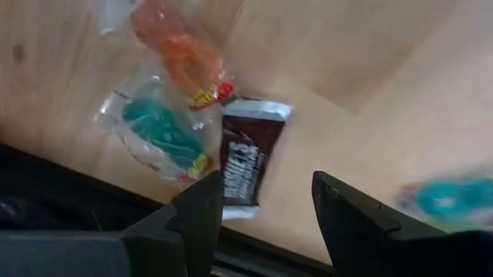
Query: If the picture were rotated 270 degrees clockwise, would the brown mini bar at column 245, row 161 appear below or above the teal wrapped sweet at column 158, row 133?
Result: above
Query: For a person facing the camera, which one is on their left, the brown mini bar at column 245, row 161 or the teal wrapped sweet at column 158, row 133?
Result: the brown mini bar
